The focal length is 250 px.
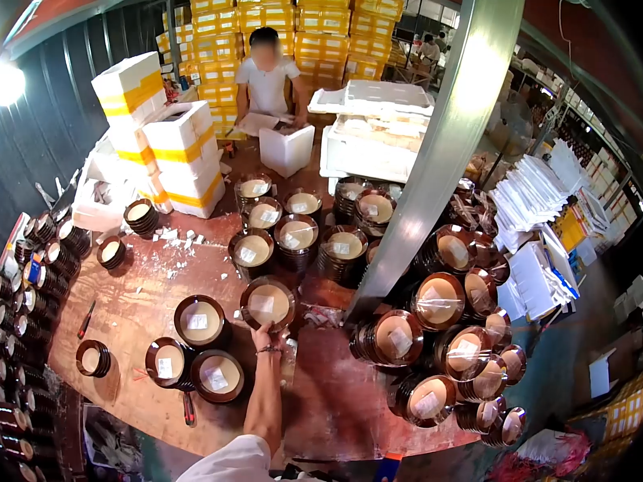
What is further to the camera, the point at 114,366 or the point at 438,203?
the point at 114,366

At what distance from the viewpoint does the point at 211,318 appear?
0.721 meters

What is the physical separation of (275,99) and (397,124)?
100.2 centimetres

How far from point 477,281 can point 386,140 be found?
2.274 feet

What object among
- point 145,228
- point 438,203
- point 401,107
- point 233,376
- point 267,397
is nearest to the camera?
point 438,203

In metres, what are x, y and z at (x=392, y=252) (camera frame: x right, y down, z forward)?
(0.164, 0.026, 0.553)

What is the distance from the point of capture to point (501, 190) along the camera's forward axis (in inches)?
66.71

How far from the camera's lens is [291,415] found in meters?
0.690

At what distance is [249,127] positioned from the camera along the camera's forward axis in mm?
1435

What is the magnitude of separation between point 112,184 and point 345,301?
155.7 centimetres

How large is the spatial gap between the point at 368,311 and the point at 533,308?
174.4cm

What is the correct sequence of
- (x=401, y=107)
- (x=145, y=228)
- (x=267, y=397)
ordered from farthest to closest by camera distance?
(x=145, y=228)
(x=401, y=107)
(x=267, y=397)

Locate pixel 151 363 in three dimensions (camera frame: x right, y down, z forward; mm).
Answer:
(-534, 388, 569)

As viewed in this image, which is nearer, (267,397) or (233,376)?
(267,397)

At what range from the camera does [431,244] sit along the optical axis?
2.380 ft

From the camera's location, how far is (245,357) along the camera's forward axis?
2.570ft

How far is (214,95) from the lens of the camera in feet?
6.079

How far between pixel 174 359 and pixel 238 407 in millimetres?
316

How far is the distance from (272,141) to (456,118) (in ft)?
3.558

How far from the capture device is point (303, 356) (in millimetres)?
809

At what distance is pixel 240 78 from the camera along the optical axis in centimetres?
131.9

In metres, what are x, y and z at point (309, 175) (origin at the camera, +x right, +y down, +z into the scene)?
(-0.070, -0.383, 1.422)

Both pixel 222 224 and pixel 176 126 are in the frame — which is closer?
pixel 176 126
